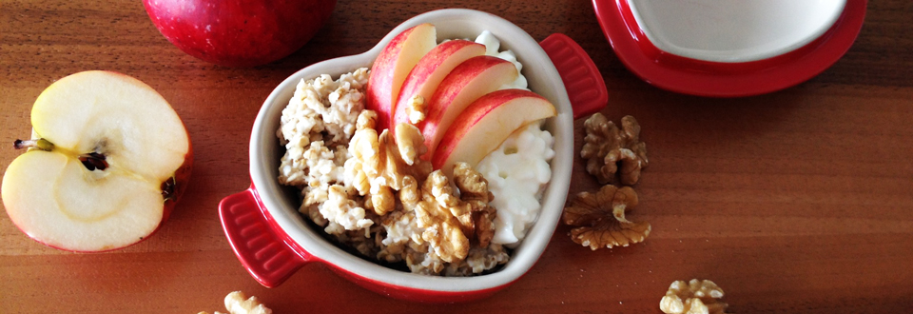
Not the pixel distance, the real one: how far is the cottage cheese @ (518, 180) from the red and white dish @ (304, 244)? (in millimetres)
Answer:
Around 84 millimetres, point to point.
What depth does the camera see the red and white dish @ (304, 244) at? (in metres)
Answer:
0.282 metres.
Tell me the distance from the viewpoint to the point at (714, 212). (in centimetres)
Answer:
It's roughly 35.3 centimetres from the lens.
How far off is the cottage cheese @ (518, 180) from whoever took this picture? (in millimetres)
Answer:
Its depth is about 301 millimetres.
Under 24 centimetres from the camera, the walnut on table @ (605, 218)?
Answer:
no
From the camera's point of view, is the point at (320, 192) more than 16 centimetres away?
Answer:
yes
